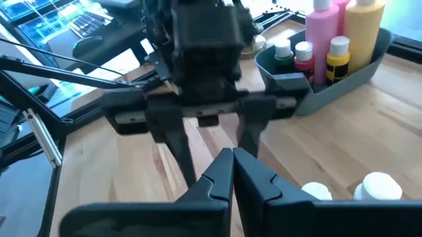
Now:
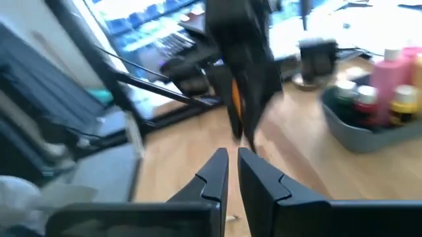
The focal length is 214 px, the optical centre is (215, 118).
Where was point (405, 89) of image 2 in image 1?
[340, 39]
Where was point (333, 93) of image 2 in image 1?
[270, 54]
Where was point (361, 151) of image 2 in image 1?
[304, 113]
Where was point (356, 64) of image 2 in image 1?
[288, 27]
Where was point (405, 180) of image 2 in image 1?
[347, 134]
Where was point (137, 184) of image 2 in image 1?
[57, 199]
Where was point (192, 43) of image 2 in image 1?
[110, 19]
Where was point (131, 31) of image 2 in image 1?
[39, 16]
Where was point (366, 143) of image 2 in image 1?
[309, 103]
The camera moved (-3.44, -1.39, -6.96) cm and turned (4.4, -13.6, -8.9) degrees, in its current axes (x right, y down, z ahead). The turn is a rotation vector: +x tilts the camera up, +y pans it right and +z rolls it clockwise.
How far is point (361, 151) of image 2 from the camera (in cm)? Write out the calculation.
Same point in image 1: (304, 113)
Lens distortion: small
Without the rotation = (304, 113) rotated by (-4.4, 13.6, 8.9) degrees = (370, 150)
Parallax in x = 370 - 361 = 9 px, too small to triangulate
Depth ≈ 39.7 cm
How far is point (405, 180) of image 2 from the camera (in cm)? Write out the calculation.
Same point in image 1: (347, 134)
Lens distortion: small
Without the rotation = (347, 134) rotated by (-4.4, 13.6, 8.9) degrees = (427, 185)
Parallax in x = 427 - 405 = 22 px
Pixels from centre = 427 - 215 = 212 px
Depth = (focal length · move right - pixels from centre · move ahead) / parallax = (214 · (-3.44) - 212 · (-6.96)) / 22 = (-736.16 - (-1475.52)) / 22 = 739.36 / 22 = 33.6 cm
